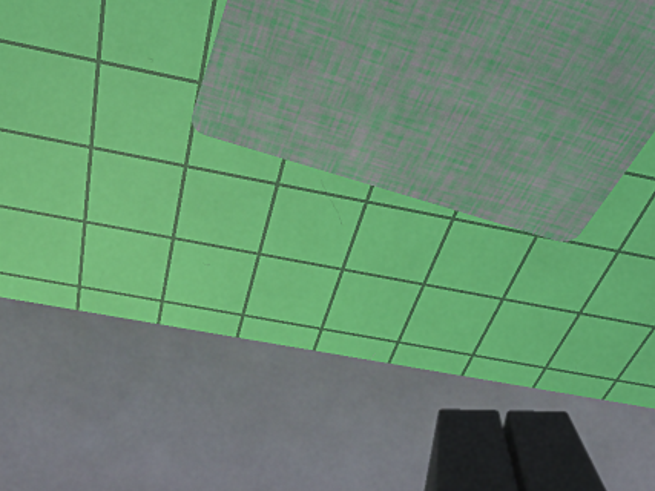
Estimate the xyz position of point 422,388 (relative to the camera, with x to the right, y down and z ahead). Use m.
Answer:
(0.095, 0.144, 0.793)

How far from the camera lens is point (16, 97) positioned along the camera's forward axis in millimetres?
389

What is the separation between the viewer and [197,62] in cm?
38.0

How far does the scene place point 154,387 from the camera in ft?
2.316

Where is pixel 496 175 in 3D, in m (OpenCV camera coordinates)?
(0.090, -0.038, 0.426)

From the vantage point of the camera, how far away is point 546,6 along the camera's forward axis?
368 millimetres

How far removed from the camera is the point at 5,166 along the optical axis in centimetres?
41.4

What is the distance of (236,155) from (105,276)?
0.119m

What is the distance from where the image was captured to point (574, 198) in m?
0.436

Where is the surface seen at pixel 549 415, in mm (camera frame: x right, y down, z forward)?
(28, 22, 102)

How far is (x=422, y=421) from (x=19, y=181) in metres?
0.472

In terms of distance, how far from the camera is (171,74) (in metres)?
0.383

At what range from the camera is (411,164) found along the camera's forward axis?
1.378ft

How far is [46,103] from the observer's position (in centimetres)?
39.1
